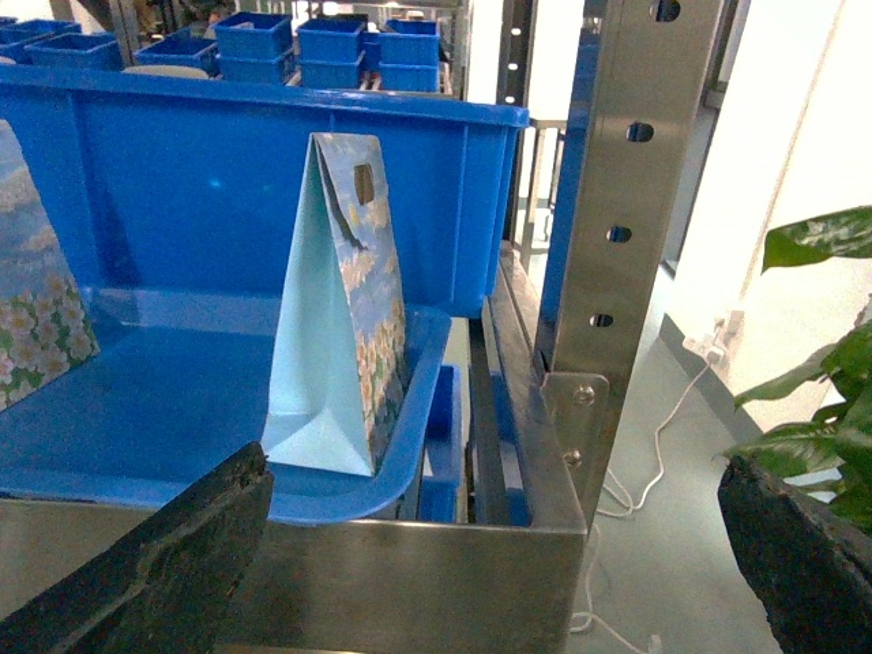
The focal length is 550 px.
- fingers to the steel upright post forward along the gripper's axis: 19 cm
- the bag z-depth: 24 cm
